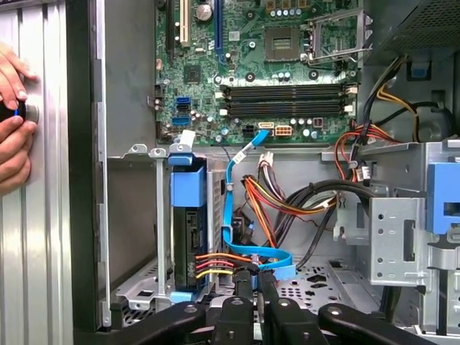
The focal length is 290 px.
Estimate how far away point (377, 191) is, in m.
0.270
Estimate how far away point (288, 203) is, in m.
0.311
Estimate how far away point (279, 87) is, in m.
0.340
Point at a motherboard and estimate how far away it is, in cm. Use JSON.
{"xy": [245, 66], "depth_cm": 35.0}
